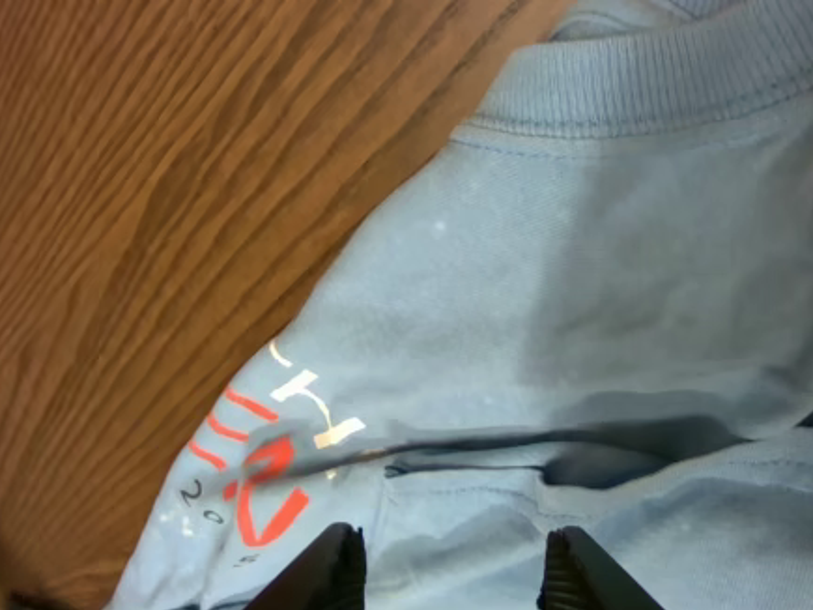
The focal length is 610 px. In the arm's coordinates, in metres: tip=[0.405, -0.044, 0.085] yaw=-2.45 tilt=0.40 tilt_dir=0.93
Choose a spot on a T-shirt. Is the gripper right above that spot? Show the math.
T-shirt: at (610, 347)
Going straight down, the gripper lands at: (567, 331)
Offset right in the image ≈ 0.011 m
Offset up in the image ≈ -0.003 m
Image right, in the arm's axes = (cos(yaw), sin(yaw)) = (cos(-2.45), sin(-2.45)) = (-0.770, -0.638)
Image up, in the arm's axes = (-sin(yaw), cos(yaw)) = (0.638, -0.770)
Move = offset right * image right + offset up * image up = 0.011 * (-0.770, -0.638) + (-0.003) * (0.638, -0.770) = (-0.010, -0.005) m
New position = tip + move = (0.405, -0.044) + (-0.010, -0.005) = (0.395, -0.049) m
Length of the move = sqrt((-0.010)^2 + (-0.005)^2) = 0.011 m
Lined up (within 0.02 m)? 0.011 < 0.02, so yes
